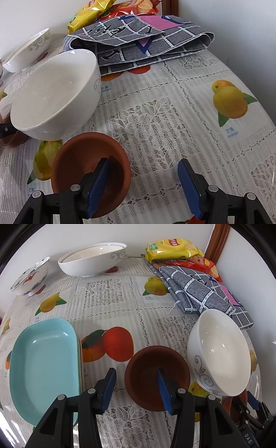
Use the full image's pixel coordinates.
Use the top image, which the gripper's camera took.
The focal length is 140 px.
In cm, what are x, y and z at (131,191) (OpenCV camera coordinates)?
(-0.6, 7.0, 10.8)

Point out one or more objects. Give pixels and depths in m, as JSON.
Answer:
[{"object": "folded grey cloth", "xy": [141, 40], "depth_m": 0.219}, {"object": "white bowl", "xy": [55, 98], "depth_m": 0.167}]

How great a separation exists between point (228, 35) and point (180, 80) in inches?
10.50

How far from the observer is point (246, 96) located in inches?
5.97

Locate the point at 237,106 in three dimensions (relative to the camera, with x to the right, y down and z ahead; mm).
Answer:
(127, -10, 145)

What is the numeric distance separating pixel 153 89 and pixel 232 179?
14.0 cm

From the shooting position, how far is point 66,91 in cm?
16.9

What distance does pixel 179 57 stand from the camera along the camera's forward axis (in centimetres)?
20.2

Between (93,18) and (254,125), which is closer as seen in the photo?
(254,125)

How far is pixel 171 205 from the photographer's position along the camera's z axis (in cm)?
9.7

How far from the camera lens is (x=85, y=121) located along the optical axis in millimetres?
130

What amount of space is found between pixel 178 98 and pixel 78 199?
148 millimetres

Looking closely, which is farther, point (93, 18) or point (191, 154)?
point (93, 18)

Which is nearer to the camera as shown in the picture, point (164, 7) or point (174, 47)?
point (174, 47)

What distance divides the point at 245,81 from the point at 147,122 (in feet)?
1.044

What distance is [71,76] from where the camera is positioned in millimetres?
166

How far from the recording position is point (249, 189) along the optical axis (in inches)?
3.46

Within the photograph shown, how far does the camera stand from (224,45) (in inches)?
12.09
